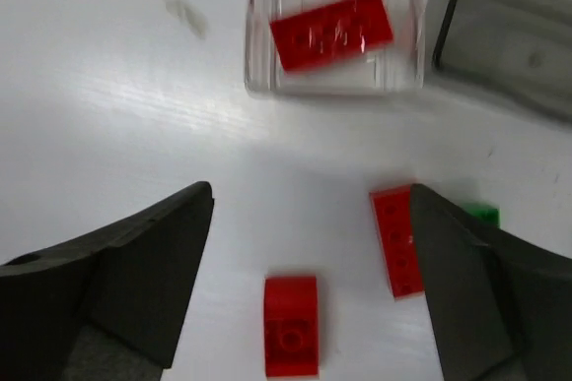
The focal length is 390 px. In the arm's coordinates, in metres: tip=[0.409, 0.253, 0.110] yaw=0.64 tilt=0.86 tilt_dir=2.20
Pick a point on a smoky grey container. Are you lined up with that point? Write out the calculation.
Smoky grey container: pixel (533, 47)
Going straight down, the gripper lands at: (312, 171)
Error right in the picture ≈ 0.137 m
Error up in the picture ≈ 0.079 m
Picture right, in the arm's axes = (cos(yaw), sin(yaw)) = (cos(0.64), sin(0.64)) = (0.802, 0.597)
Picture up, in the arm's axes = (-sin(yaw), cos(yaw)) = (-0.597, 0.802)
Move = error right · picture right + error up · picture up = 0.137 · (0.802, 0.597) + 0.079 · (-0.597, 0.802) = (0.063, 0.145) m
Target = tip + move = (0.409, 0.253) + (0.063, 0.145) = (0.472, 0.398) m
Length of the move = √(0.063² + 0.145²) = 0.158 m
Lined up (within 0.02 m)? 0.158 ≥ 0.02, so no
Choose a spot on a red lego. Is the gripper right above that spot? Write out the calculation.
Red lego: pixel (292, 325)
Going straight down, the gripper lands at: (312, 171)
Error right in the picture ≈ -0.011 m
Error up in the picture ≈ -0.088 m
Picture right, in the arm's axes = (cos(yaw), sin(yaw)) = (cos(0.64), sin(0.64)) = (0.802, 0.597)
Picture up, in the arm's axes = (-sin(yaw), cos(yaw)) = (-0.597, 0.802)
Move = error right · picture right + error up · picture up = -0.011 · (0.802, 0.597) + (-0.088) · (-0.597, 0.802) = (0.044, -0.077) m
Target = tip + move = (0.409, 0.253) + (0.044, -0.077) = (0.453, 0.176) m
Length of the move = √(0.044² + (-0.077)²) = 0.089 m
Lined up (within 0.02 m)? 0.089 ≥ 0.02, so no
